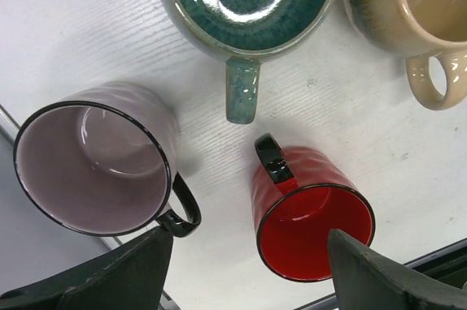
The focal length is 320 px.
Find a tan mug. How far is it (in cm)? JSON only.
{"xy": [420, 30], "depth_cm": 16.9}
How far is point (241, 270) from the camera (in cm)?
35.3
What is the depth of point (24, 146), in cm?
18.0
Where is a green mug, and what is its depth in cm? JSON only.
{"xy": [242, 32], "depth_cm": 23.0}
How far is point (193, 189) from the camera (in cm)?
29.8
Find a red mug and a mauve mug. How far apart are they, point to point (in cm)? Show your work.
Red mug: at (322, 203), depth ≈ 31.2 cm
Mauve mug: at (94, 153), depth ≈ 26.4 cm
Gap in the image plane ≈ 20.3 cm
Depth gap = 31.2 - 26.4 = 4.8 cm
Straight-line distance = sqrt(gap in the image plane^2 + depth gap^2) = sqrt(20.3^2 + 4.8^2) = 20.9 cm
